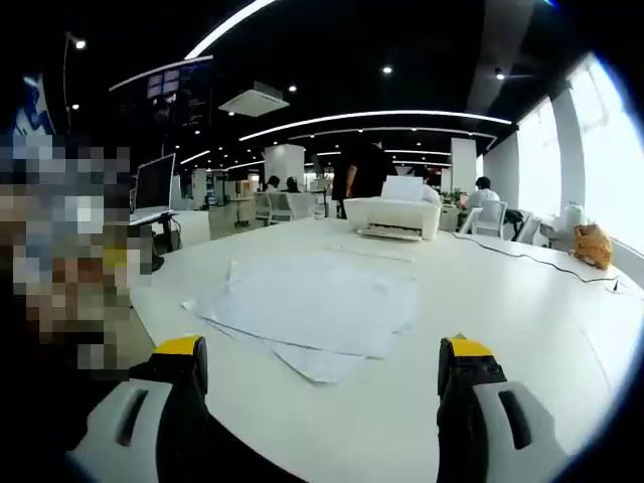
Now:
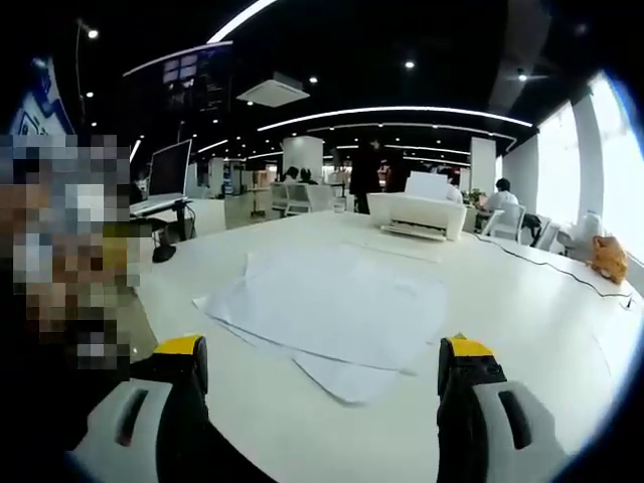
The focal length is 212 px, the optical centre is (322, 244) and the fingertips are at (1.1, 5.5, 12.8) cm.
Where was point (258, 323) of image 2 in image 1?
[242, 321]
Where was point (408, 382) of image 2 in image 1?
[376, 366]
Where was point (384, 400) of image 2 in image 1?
[353, 382]
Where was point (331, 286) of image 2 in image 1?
[309, 286]
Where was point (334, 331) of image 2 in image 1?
[310, 325]
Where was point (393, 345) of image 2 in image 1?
[364, 335]
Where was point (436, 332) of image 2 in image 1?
[406, 323]
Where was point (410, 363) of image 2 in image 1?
[379, 350]
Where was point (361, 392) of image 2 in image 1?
[332, 376]
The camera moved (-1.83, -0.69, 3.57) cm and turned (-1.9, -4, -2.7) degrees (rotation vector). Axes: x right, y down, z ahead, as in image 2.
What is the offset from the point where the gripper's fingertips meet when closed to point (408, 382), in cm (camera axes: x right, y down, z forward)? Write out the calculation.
Same point in image 1: (376, 366)
Lens distortion: too large to triangulate
Depth ≈ 17.4 cm
Right of the camera ≈ 9.0 cm
Down from the camera ≈ 14.5 cm
Offset = (right, down, depth) − fingertips = (9.0, 14.5, 17.4) − (1.1, 5.5, 12.8) = (7.9, 9.0, 4.6) cm
Between the fingers? no
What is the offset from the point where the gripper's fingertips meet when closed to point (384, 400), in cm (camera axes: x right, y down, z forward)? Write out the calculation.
Same point in image 1: (353, 382)
Lens distortion: too large to triangulate
Depth ≈ 15.5 cm
Right of the camera ≈ 6.0 cm
Down from the camera ≈ 15.0 cm
Offset = (right, down, depth) − fingertips = (6.0, 15.0, 15.5) − (1.1, 5.5, 12.8) = (4.9, 9.5, 2.7) cm
Between the fingers? no
